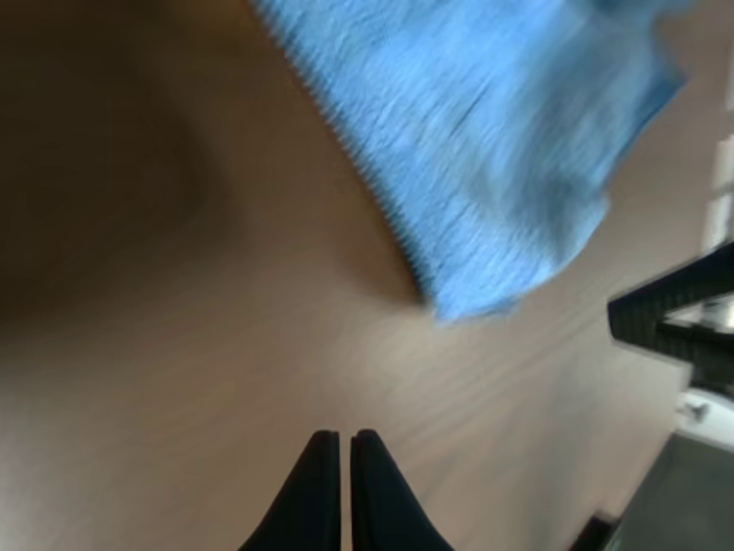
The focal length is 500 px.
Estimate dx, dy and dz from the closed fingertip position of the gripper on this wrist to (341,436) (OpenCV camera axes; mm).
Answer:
(-3, 26, 89)

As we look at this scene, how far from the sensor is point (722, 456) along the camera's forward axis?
9.986 feet

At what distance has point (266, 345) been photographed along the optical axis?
149 millimetres

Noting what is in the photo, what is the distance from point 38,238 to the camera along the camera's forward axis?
9.8 cm

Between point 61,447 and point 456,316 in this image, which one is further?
point 456,316

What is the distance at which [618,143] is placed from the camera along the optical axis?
1.062 feet

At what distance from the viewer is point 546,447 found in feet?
1.149

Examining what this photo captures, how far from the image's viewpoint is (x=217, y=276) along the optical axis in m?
0.132

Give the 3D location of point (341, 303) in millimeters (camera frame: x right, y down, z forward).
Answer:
(-9, 10, 171)

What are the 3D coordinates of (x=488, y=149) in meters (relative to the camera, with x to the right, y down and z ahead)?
(0.051, -0.053, 0.212)

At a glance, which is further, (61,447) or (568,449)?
(568,449)

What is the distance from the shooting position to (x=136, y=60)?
0.350 feet

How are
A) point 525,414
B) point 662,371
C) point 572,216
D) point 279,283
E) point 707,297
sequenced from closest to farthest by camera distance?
1. point 279,283
2. point 707,297
3. point 572,216
4. point 525,414
5. point 662,371

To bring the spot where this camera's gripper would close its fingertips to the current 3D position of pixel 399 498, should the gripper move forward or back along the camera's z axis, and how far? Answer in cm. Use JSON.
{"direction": "back", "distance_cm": 2.9}

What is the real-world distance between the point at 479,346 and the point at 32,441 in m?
0.196

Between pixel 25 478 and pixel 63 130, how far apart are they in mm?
76

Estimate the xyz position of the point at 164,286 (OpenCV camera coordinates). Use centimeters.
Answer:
(-5.1, 0.3, 12.1)

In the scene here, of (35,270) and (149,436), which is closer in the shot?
(35,270)

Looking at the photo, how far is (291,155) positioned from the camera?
0.143m

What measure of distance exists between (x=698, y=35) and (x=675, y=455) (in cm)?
336.7

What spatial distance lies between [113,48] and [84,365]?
7.0 centimetres

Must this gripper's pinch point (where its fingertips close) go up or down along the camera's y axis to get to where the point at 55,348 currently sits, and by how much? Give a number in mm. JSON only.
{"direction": "up", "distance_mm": 18}

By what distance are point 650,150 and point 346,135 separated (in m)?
0.353

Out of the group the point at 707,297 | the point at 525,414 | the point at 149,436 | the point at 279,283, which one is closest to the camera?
the point at 149,436

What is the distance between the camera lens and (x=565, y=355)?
34.4cm

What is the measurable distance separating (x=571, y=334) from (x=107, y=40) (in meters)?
0.325

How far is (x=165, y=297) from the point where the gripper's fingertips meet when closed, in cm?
5.9
